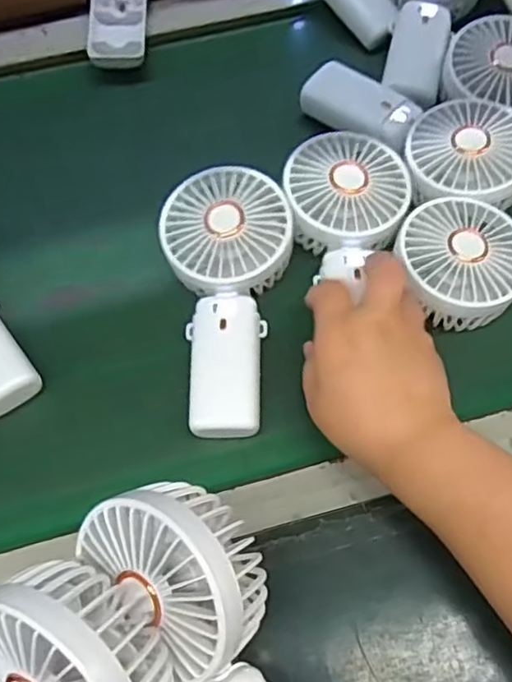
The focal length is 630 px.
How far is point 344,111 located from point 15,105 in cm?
26.3

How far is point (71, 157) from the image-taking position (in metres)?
0.528

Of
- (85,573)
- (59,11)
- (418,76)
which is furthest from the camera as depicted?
(59,11)

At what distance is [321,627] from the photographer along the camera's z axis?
1.110ft

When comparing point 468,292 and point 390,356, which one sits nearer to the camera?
point 390,356

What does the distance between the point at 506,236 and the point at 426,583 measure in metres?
0.243

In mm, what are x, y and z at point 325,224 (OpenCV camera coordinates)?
(48, -75, 446)

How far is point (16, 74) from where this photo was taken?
583mm

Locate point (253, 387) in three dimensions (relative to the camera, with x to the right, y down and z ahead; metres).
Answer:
(-0.001, 0.032, 0.405)

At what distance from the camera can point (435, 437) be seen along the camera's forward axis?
0.325 m

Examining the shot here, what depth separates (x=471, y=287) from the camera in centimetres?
41.3

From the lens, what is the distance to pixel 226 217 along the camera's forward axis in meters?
0.440

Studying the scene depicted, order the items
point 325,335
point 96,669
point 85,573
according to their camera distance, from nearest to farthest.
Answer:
1. point 96,669
2. point 85,573
3. point 325,335

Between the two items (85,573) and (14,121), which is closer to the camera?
(85,573)

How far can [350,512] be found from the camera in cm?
36.9

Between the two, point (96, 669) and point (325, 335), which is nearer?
point (96, 669)

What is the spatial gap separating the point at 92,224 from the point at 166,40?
0.184 meters

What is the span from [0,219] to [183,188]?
0.146 metres

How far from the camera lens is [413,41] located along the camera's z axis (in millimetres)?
546

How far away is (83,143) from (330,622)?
16.08 inches

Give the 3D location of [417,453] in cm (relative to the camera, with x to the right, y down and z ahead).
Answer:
(8.6, 6.0, 32.3)

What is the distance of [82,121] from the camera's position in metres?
0.542

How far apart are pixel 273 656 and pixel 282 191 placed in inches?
11.93
